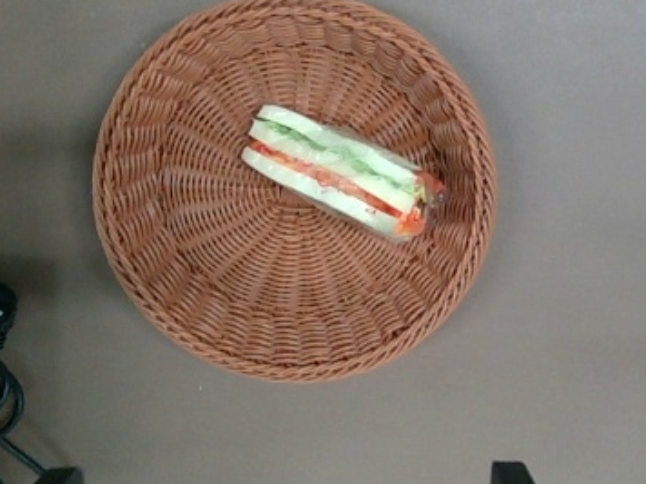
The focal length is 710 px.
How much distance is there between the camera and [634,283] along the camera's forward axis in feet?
1.933

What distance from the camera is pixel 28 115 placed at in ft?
1.825

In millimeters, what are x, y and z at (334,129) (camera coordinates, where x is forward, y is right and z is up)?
(497, 9, 80)

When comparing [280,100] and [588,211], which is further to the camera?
[588,211]

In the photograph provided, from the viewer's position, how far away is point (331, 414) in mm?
629

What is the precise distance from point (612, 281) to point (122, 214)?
0.404 meters

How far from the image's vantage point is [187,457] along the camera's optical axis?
0.643 meters

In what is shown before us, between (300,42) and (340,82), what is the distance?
0.041m

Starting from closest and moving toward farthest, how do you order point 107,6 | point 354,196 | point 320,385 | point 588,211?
1. point 354,196
2. point 107,6
3. point 588,211
4. point 320,385

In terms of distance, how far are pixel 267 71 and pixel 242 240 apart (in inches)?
5.28

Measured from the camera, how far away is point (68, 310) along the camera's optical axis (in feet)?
1.978

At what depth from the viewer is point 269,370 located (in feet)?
1.835

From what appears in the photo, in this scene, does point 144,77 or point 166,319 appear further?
point 166,319

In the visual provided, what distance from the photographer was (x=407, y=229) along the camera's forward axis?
18.30 inches

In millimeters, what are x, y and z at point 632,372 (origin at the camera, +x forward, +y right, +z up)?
(614, 278, -118)

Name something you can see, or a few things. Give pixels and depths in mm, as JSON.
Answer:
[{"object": "triangular sandwich", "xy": [342, 171], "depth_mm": 473}, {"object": "round woven basket", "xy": [164, 245], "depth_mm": 564}]

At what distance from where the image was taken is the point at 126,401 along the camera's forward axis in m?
0.628

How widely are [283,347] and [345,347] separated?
49mm
